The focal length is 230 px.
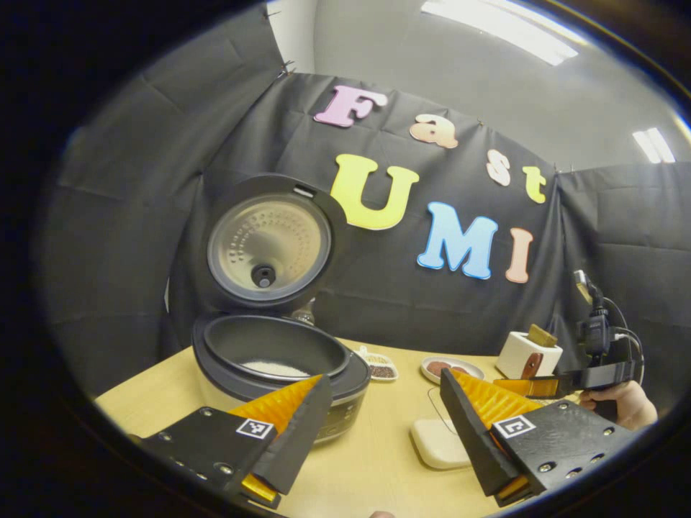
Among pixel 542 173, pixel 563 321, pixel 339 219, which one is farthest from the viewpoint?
pixel 542 173

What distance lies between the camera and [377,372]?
552 mm

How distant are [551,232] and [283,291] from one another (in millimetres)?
1469

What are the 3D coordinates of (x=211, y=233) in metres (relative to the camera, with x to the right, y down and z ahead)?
(-0.200, -0.042, 0.296)

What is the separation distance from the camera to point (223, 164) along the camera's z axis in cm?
79.9

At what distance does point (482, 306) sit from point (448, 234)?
42.2 cm

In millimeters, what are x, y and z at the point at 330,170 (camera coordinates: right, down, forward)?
(-73, -413, 883)

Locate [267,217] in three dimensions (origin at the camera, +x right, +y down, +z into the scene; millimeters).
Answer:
(-127, -74, 350)

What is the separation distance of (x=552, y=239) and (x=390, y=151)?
3.703 feet

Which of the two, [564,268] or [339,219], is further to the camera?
[564,268]

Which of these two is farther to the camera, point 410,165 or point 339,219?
point 410,165

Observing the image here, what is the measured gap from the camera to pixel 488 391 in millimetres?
90

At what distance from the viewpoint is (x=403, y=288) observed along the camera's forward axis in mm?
867

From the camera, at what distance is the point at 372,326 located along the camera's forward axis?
0.856 metres

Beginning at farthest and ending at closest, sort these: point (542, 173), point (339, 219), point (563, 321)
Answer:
point (542, 173) > point (563, 321) > point (339, 219)

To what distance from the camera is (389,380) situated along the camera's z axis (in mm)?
529

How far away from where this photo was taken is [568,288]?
872mm

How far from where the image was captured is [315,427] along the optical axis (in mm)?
100

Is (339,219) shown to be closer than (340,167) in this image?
Yes

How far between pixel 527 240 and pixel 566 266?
421 millimetres

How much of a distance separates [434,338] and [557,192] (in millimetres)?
1389

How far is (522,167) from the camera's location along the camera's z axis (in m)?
0.974

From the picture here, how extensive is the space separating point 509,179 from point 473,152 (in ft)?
0.895
